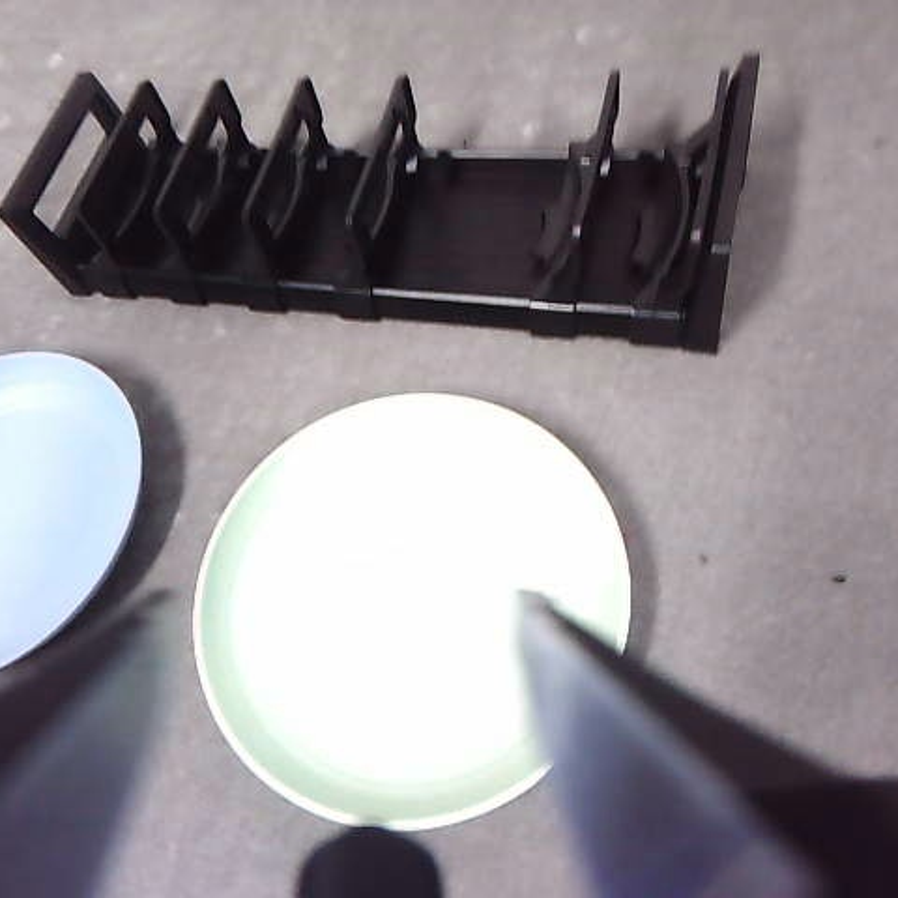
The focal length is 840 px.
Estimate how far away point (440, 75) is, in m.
0.561
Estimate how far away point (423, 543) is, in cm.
41.4
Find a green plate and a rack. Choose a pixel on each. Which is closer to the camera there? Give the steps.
Green plate: pixel (414, 603), depth ≈ 40.1 cm
Rack: pixel (391, 214), depth ≈ 49.3 cm
Compare the depths: 40.1 < 49.3
Closer: green plate
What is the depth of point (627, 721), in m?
0.094
